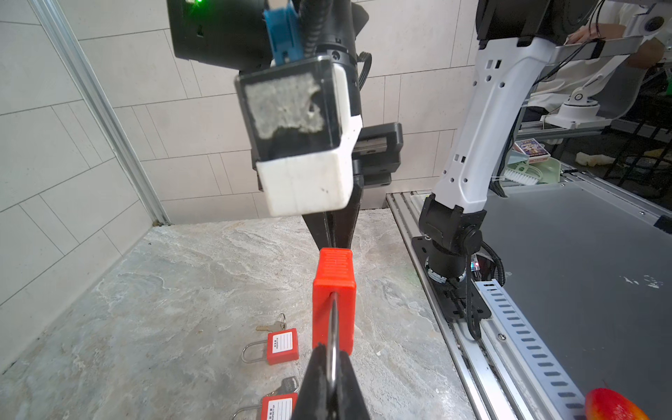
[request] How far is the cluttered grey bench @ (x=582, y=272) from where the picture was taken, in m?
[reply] It's roughly 0.425 meters from the lens.
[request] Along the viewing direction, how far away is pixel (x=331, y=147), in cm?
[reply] 7.8 centimeters from the camera.
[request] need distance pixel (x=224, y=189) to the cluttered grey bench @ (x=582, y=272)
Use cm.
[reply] Looks like 85.2 centimeters.
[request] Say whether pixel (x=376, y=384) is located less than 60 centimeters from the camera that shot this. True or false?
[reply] True
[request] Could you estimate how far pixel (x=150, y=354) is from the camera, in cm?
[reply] Depth: 38.9 centimeters.
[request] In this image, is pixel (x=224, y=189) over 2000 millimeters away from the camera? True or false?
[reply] False
